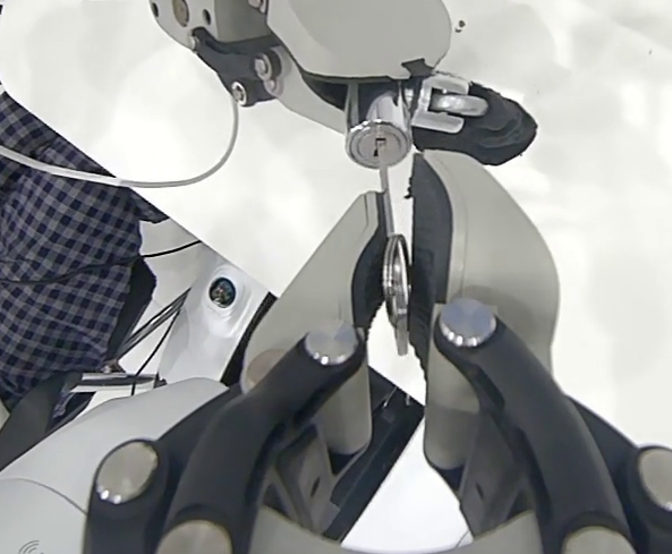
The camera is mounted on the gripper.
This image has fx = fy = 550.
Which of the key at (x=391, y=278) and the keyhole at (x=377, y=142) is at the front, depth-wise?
key
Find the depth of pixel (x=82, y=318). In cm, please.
81.1
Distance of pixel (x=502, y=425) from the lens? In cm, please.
7.5
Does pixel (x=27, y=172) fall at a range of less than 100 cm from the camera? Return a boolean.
true
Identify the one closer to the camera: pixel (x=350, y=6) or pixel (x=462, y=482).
pixel (x=462, y=482)
